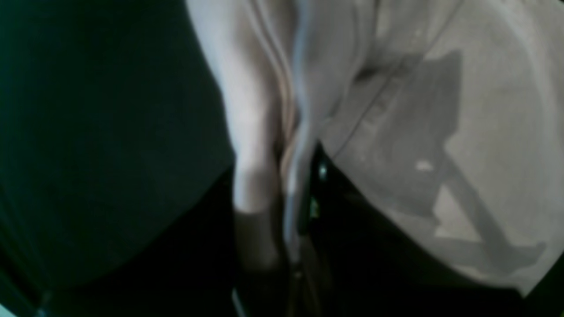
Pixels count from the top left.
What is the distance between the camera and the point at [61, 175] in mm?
163 millimetres

